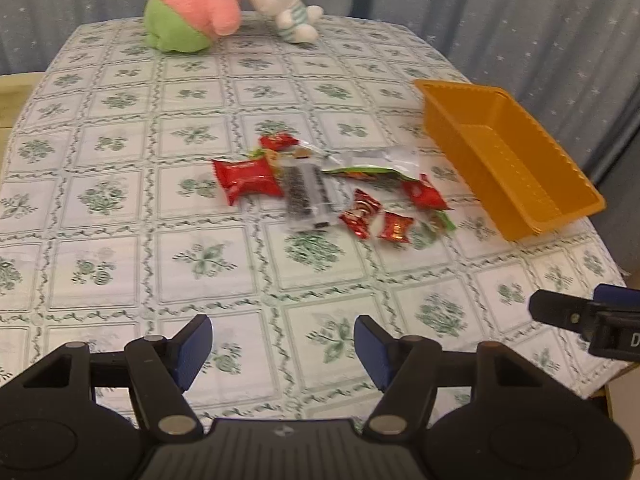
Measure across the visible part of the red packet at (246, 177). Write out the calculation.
Real size ≈ 5.4 cm
Edge pixels: (219, 183), (273, 173)
Size in the image = √((273 - 219)² + (183 - 173)²) = 55 px
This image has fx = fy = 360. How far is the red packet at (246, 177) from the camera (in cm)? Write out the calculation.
Depth = focal length · real size / size in the image = 360 · 5.4 / 55 = 35.3 cm
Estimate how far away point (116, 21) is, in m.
0.624
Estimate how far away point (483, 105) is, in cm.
50.0
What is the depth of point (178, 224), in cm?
33.1
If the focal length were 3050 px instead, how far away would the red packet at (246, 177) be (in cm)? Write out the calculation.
Depth = focal length · real size / size in the image = 3050 · 5.4 / 55 = 299.5 cm
